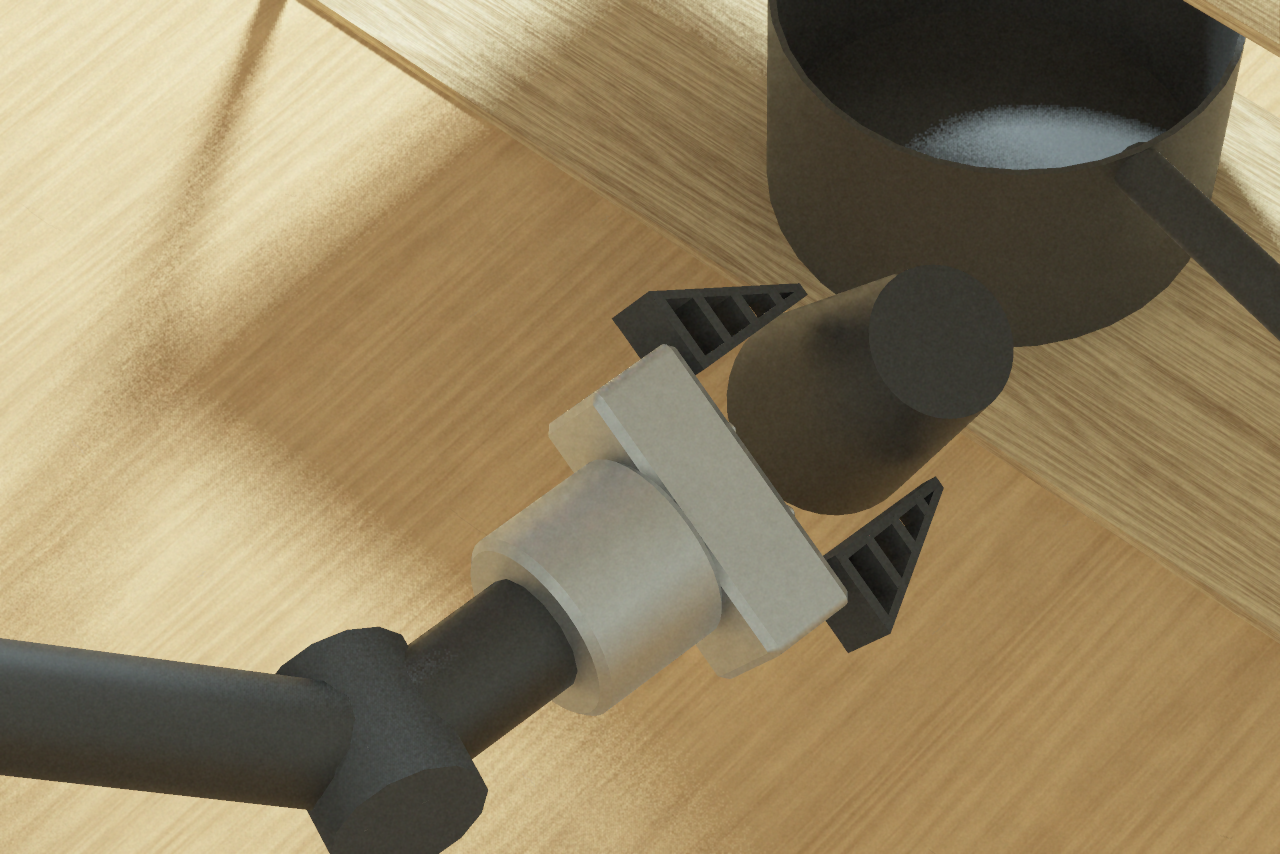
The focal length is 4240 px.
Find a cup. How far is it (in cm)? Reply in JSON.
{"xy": [868, 385], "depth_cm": 141.0}
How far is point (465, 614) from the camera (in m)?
1.373
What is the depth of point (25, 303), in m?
1.812
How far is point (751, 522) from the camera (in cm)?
140.0
